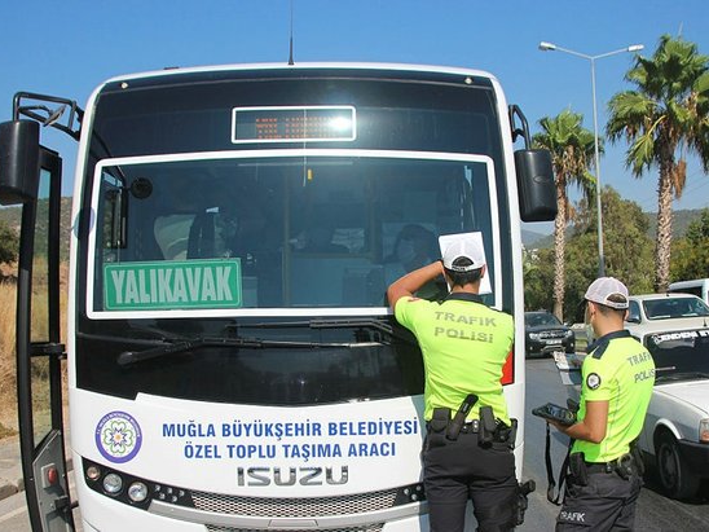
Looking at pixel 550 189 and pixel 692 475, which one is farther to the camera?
pixel 692 475

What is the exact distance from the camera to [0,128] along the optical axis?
3861 millimetres

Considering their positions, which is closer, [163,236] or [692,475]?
[163,236]

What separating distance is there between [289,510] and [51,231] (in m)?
1.88

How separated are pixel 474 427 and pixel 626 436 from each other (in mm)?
741

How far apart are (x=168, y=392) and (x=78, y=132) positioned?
4.96 feet

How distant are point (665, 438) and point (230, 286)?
15.6 feet

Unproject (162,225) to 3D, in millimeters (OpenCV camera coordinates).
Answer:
(-955, -200, 4129)

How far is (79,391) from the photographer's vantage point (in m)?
3.96

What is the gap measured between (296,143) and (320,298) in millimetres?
800

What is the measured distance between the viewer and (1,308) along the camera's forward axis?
50.6 feet

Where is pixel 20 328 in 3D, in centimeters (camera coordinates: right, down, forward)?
(-157, 29, 392)

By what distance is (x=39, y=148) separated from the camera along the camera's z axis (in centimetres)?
395

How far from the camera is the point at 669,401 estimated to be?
7.05 m

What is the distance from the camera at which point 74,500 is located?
7453mm

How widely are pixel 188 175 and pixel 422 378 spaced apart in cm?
155

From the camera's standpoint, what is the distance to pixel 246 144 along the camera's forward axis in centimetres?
412

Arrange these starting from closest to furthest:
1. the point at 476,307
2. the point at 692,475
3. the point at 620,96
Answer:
the point at 476,307
the point at 692,475
the point at 620,96

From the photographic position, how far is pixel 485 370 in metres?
3.57

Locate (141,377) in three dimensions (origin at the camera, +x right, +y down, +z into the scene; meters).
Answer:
(-0.99, 0.52, 3.86)

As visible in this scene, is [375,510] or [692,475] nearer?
[375,510]

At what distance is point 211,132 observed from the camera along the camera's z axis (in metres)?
4.14

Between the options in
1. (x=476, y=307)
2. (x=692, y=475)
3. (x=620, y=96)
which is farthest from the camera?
(x=620, y=96)
